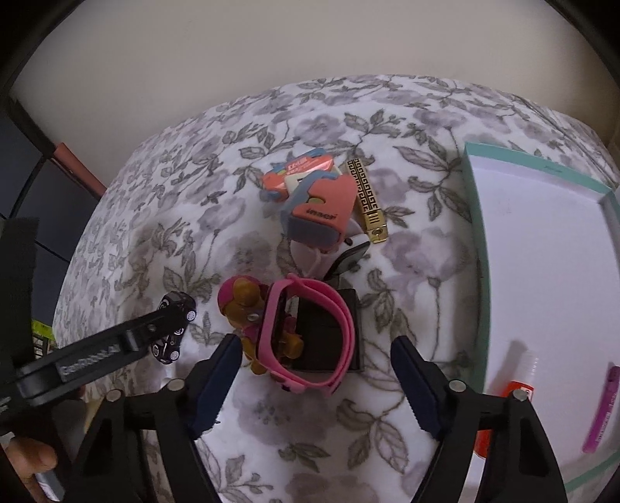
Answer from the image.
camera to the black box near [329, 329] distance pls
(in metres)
Approximately 0.136 metres.
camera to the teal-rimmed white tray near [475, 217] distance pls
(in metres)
Approximately 0.147 metres.
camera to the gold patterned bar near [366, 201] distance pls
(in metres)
Approximately 0.176 metres.
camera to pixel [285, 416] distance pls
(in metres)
Approximately 0.148 metres.
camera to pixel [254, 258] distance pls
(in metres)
Approximately 0.208 metres.
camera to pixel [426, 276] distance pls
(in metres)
Approximately 0.159 metres.
